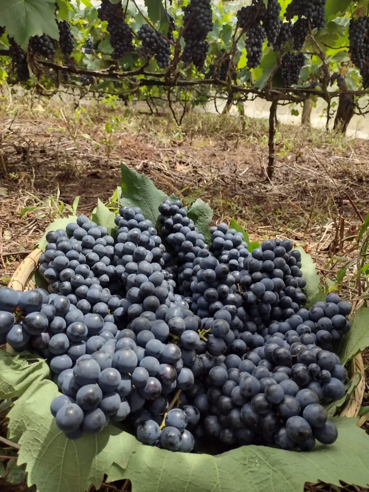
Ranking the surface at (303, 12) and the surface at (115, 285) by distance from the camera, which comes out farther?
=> the surface at (303, 12)
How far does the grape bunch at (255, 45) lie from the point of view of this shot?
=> about 1.45 m
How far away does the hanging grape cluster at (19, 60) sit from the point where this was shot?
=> about 1.54 m
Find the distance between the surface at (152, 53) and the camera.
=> about 1.68 m
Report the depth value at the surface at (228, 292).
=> about 0.81 m
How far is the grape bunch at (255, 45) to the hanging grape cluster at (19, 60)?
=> about 0.77 m
